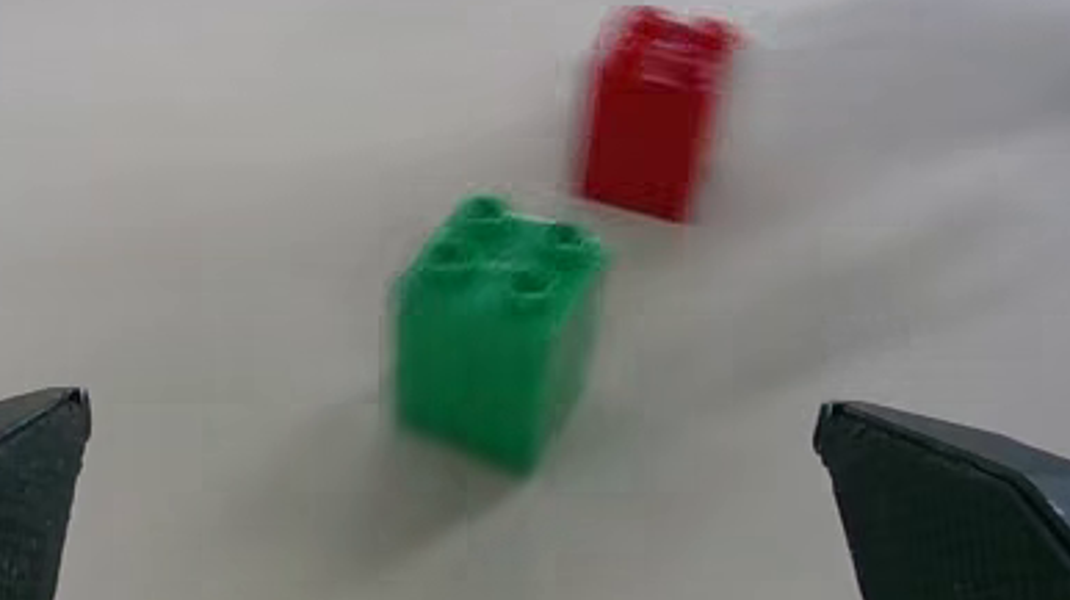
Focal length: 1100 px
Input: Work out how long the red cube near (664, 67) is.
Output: About 4.7 cm
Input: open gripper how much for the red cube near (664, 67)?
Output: About 2.9 cm
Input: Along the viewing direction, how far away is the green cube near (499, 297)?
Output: About 19.9 cm
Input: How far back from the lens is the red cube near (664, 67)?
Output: About 26.0 cm
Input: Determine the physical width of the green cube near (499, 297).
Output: About 4.1 cm
